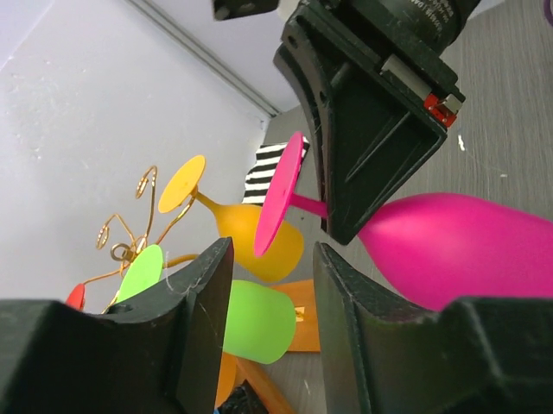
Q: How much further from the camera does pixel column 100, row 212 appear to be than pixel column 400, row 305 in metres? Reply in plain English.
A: The front-to-back separation from pixel column 400, row 305 back to pixel column 100, row 212 is 0.620m.
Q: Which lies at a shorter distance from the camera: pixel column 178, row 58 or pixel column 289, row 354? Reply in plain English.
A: Comparing pixel column 178, row 58 with pixel column 289, row 354, the nearer to the camera is pixel column 289, row 354.
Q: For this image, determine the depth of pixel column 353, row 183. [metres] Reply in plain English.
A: In this image, the depth of pixel column 353, row 183 is roughly 0.185m.
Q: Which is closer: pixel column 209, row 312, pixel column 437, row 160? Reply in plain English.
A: Of pixel column 209, row 312 and pixel column 437, row 160, nearest the camera position is pixel column 209, row 312.
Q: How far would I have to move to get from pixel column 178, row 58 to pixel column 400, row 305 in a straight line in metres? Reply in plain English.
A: Pixel column 178, row 58 and pixel column 400, row 305 sit about 0.943m from each other.
